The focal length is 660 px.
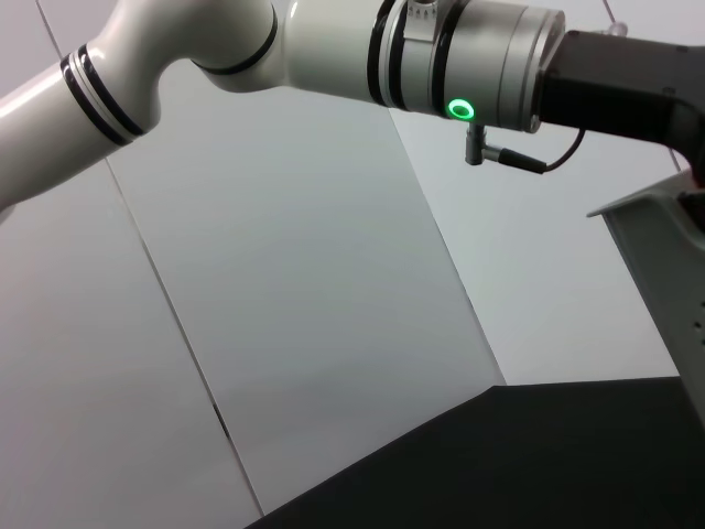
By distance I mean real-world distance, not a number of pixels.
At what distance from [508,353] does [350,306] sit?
0.796ft

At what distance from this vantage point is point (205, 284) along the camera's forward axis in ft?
2.621

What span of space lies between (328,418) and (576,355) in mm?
321

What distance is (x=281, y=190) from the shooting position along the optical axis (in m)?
0.864

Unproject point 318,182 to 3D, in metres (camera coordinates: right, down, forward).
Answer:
(-0.055, -0.112, 0.891)

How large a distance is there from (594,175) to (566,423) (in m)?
0.265

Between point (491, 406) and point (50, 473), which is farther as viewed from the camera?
point (491, 406)

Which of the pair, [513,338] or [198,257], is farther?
[513,338]

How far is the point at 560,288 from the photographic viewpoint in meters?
0.824

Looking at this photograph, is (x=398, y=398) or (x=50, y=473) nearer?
(x=50, y=473)

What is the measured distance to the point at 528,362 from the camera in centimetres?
92.1

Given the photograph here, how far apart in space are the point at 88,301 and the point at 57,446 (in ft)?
0.508

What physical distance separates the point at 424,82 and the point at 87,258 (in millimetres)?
527

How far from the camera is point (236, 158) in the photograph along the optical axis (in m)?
0.844

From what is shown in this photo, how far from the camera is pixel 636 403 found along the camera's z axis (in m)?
0.683

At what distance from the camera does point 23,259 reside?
2.359 ft

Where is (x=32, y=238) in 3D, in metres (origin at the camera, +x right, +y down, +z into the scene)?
(-0.353, -0.030, 0.726)

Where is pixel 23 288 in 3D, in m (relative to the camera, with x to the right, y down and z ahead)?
(-0.356, 0.023, 0.714)

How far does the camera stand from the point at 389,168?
94.6 cm

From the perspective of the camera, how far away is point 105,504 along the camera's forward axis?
0.709m

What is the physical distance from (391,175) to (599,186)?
31.2 cm
